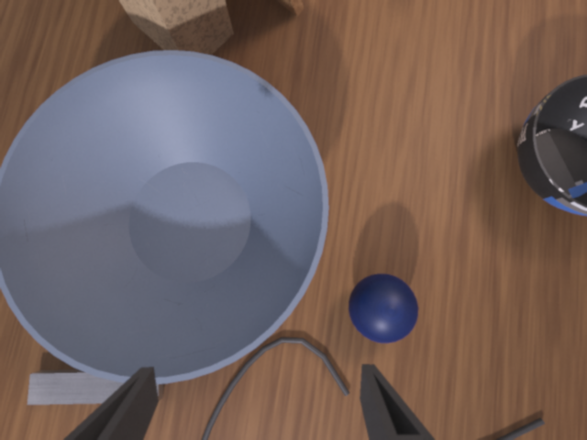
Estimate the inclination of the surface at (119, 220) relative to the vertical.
47 deg.
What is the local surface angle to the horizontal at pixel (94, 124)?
52 deg.
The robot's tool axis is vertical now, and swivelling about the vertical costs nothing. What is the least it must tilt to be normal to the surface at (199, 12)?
90 deg.
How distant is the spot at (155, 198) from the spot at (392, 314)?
0.187 meters.
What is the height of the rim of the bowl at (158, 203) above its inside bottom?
0.059 meters.
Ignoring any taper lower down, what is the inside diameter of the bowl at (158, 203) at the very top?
0.190 meters.
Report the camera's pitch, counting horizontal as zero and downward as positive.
80 deg.
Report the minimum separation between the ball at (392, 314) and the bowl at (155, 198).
0.043 meters.
